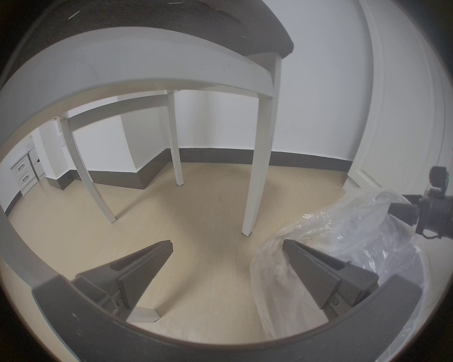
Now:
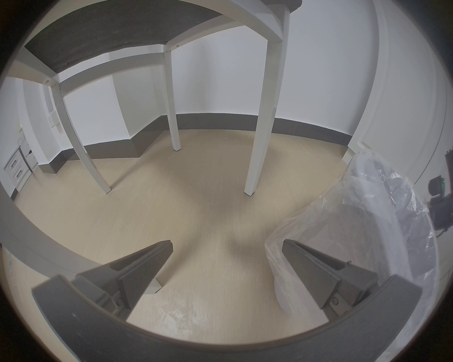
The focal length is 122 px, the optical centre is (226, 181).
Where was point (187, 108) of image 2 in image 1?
[191, 142]
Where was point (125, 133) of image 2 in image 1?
[132, 167]
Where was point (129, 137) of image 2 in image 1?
[135, 171]
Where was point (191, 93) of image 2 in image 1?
[195, 129]
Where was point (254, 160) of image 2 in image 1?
[249, 207]
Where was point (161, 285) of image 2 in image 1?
[160, 316]
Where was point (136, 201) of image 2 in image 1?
[139, 235]
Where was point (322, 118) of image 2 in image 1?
[321, 147]
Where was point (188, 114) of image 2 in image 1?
[191, 148]
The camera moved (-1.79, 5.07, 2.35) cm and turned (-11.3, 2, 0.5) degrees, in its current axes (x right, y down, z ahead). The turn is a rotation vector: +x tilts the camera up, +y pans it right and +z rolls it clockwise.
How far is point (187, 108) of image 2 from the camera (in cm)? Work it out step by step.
In image 1: (191, 142)
Lens distortion: too large to triangulate
Depth ≈ 58.7 cm
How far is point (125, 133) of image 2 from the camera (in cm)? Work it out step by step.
In image 1: (132, 167)
Lens distortion: too large to triangulate
Depth ≈ 39.2 cm
